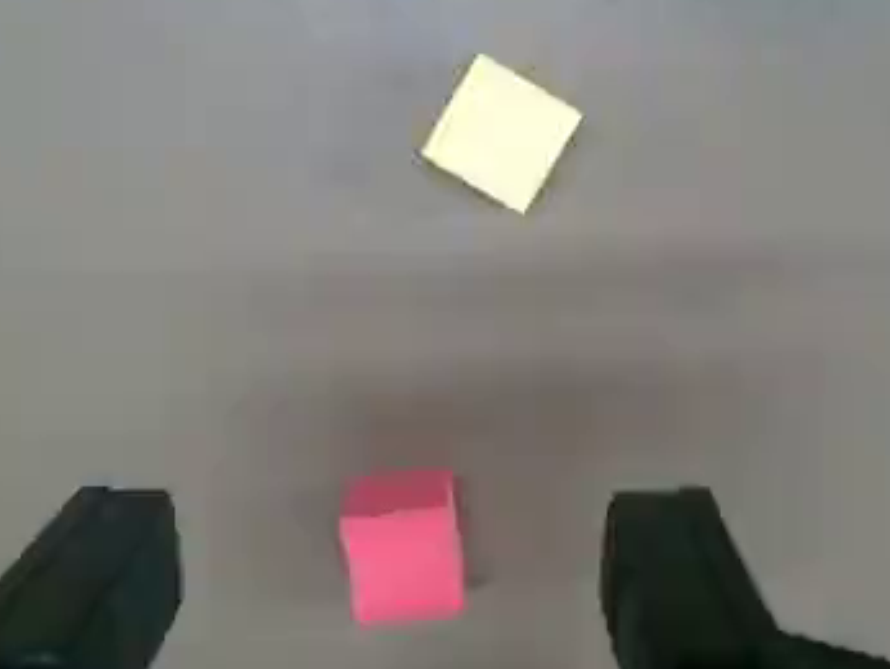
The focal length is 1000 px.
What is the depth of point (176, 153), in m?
0.565
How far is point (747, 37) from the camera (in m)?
0.562
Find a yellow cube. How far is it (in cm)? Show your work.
Location: (500, 135)
Edge pixels: (448, 103), (552, 164)
Size in pixels = √((552 - 448)² + (164 - 103)²) = 121 px
True size ≈ 6.1 cm
Distance = focal length × true size / size in pixels = 1000 × 6.1 / 121 = 50.4 cm
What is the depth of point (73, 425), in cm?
58.3
